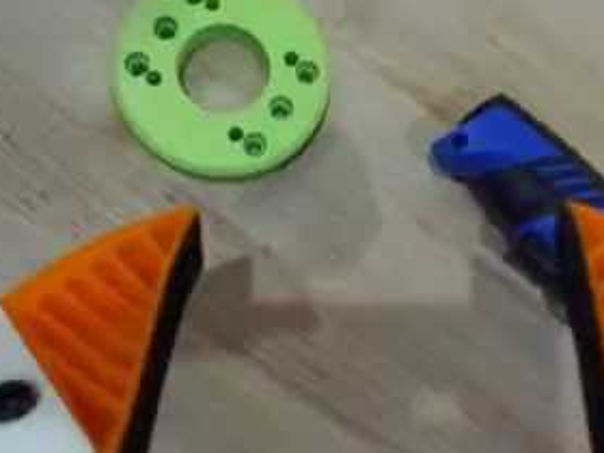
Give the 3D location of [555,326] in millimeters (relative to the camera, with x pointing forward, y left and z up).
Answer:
(346, -112, -44)

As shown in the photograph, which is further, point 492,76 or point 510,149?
point 492,76

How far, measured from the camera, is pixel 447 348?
1.115ft

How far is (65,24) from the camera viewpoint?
340mm

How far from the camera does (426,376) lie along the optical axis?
0.34 meters

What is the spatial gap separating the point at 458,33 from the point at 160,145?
0.479 feet

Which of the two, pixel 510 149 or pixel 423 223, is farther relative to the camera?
pixel 423 223

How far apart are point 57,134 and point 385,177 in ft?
0.46

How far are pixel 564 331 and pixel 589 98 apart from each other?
0.11 metres

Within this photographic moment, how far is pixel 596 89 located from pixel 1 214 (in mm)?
269

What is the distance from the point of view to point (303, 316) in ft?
1.10

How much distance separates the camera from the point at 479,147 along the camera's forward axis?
0.32 m

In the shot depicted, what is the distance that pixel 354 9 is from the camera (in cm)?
35.4

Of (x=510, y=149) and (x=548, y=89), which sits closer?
(x=510, y=149)

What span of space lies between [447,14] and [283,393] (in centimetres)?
18.6

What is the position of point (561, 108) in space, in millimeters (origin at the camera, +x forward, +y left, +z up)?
(358, -121, 55)

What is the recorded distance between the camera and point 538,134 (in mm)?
318

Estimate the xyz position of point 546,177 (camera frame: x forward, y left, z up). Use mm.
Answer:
(311, -98, 20)

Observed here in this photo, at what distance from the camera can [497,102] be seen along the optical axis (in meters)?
0.33

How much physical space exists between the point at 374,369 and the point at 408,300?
3.3 cm

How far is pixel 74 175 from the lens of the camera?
0.33m
